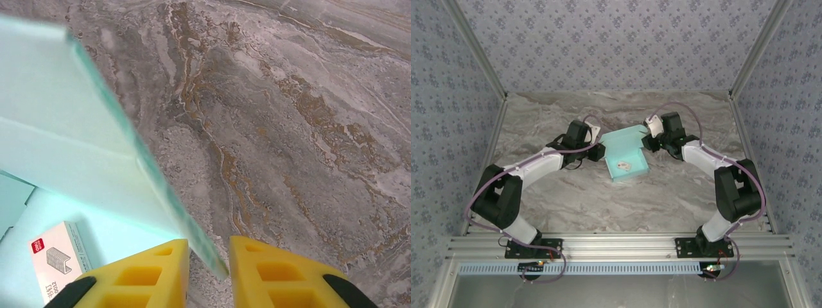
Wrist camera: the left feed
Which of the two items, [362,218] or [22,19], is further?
[22,19]

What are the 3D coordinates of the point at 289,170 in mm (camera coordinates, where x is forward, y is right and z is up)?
(207, 69, -13)

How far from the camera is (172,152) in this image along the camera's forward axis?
0.723 feet

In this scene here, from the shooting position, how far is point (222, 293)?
17.8 centimetres

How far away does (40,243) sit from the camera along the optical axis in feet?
0.601

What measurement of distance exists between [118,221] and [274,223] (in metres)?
0.122

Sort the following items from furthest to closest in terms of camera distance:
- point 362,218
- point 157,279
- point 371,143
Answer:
1. point 371,143
2. point 362,218
3. point 157,279

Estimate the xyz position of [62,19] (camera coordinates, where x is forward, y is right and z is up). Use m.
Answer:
(0.291, -0.169, 0.157)

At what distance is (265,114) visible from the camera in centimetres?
22.7

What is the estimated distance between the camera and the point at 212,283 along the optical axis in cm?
18.1

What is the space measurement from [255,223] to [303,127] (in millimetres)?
95

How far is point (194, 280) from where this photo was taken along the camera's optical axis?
183mm

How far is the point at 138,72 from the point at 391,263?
270mm

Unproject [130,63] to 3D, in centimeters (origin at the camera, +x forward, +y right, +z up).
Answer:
(26.0, -7.9, 9.5)

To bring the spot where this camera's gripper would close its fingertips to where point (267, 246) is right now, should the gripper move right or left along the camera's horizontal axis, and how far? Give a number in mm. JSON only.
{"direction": "right", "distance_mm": 19}

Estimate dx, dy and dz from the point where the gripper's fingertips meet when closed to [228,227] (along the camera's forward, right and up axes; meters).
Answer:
(0.101, 0.016, -0.021)

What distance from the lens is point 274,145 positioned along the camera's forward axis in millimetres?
216

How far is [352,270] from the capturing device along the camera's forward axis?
177 mm

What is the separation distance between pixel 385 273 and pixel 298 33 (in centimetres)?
22.8

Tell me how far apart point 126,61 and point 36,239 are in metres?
0.183

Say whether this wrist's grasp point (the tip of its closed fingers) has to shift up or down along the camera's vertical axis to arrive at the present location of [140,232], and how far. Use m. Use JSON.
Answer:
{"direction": "down", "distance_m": 0.026}

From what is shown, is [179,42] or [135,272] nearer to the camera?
[135,272]

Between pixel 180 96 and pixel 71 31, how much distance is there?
16.0cm

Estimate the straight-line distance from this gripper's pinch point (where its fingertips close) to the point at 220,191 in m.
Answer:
0.112

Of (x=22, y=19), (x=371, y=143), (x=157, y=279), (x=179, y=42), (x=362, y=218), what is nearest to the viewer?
(x=157, y=279)

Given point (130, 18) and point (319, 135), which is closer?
point (319, 135)

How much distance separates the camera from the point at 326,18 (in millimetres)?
263
